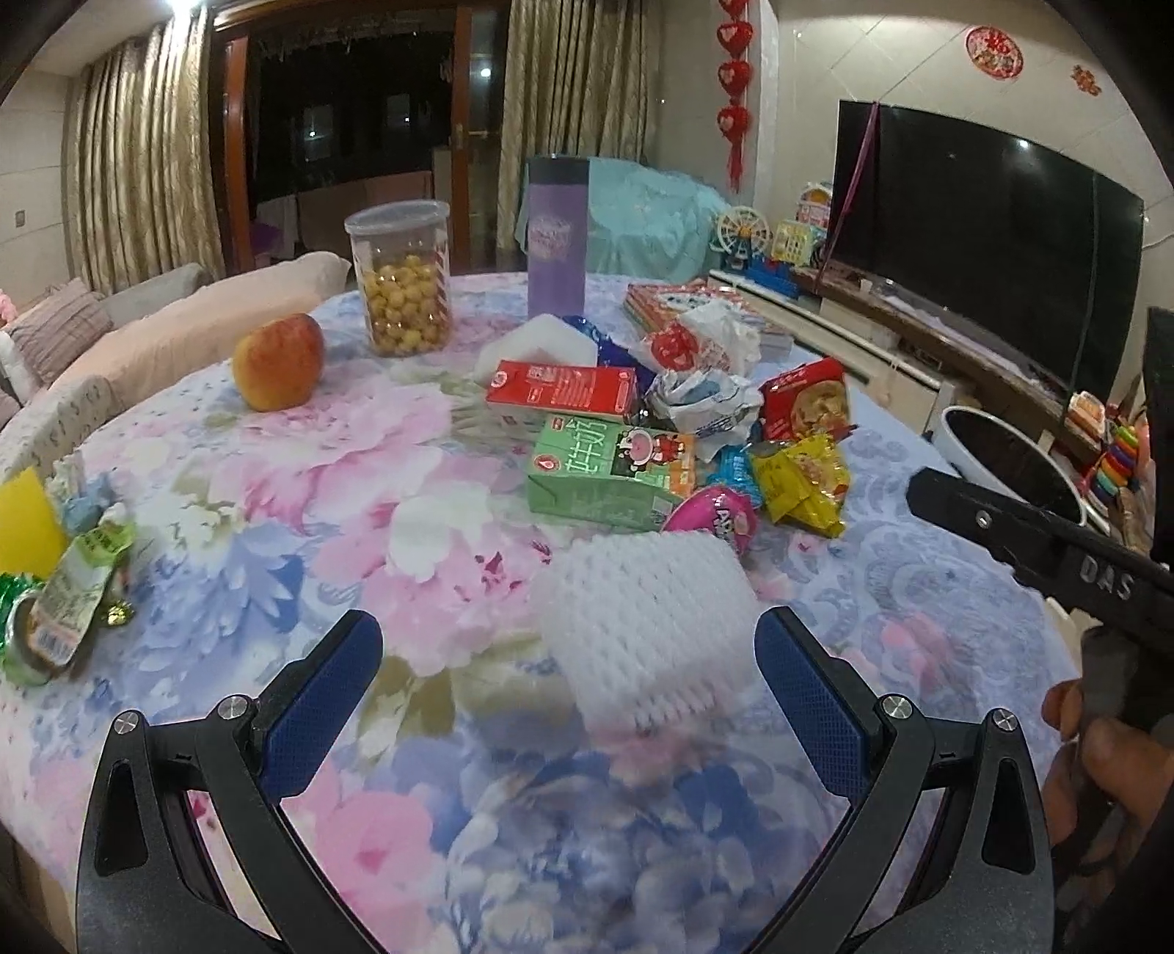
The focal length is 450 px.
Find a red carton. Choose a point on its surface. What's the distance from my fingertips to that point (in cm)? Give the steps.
Where the fingertips would meet: at (564, 601), depth ~ 13.1 cm
Red carton: at (560, 386), depth ~ 25.6 cm
Forward = object depth - fingertip depth = 25.6 - 13.1 = 12.5 cm
Right of the fingertips ~ -0.2 cm
Down from the fingertips ~ -9.0 cm
Distance = sqrt(forward**2 + right**2 + down**2) = sqrt(12.5**2 + (-0.2)**2 + (-9.0)**2) = 15.4 cm
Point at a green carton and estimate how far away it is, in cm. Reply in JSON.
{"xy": [608, 470], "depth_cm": 23.4}
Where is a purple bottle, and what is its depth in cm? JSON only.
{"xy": [556, 235], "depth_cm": 40.1}
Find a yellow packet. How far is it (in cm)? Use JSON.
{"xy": [804, 481], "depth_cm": 20.9}
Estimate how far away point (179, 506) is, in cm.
22.5
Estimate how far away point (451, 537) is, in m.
0.225
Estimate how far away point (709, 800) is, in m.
0.123
